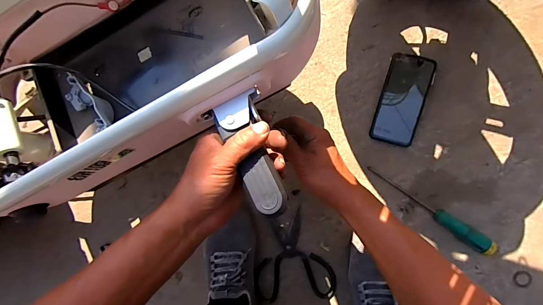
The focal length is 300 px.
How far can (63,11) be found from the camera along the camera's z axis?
43.1cm

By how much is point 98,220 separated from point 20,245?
16.8 centimetres

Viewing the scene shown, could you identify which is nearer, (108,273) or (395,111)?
(108,273)

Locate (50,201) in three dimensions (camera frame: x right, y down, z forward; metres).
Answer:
(-0.302, 0.066, 0.403)

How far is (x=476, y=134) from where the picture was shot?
0.549m

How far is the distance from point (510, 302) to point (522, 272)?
0.059 meters

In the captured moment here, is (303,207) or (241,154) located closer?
(241,154)

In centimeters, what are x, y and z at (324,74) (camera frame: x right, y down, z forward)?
(10.4, -15.4, 58.3)

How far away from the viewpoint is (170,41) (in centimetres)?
48.0

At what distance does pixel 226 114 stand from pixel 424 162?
0.424 meters

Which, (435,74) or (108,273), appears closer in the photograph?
(108,273)

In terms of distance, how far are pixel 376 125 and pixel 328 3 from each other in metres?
0.256

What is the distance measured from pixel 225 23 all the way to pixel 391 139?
362 millimetres

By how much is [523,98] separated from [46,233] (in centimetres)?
98.4

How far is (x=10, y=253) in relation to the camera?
25.50 inches

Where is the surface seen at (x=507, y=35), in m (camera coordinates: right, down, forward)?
(0.426, -0.211, 0.534)

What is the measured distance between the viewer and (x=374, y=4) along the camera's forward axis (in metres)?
0.559

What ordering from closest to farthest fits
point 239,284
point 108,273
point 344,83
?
point 108,273 < point 239,284 < point 344,83

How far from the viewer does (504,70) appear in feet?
1.758

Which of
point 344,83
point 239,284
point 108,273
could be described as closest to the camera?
point 108,273

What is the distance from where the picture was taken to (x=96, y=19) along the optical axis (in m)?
0.464

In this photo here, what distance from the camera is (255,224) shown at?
59.6 centimetres

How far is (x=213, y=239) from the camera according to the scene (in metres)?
0.565
